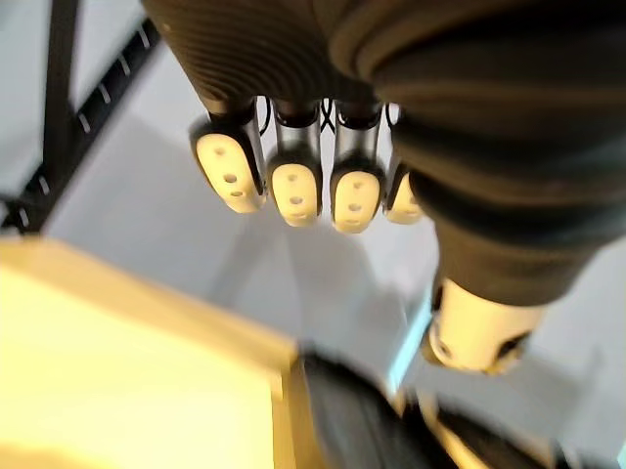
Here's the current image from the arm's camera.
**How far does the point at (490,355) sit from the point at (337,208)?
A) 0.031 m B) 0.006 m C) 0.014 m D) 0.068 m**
D

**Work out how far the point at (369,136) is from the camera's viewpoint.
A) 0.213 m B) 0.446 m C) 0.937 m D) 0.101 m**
D

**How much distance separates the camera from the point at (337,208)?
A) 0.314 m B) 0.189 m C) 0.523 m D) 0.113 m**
D

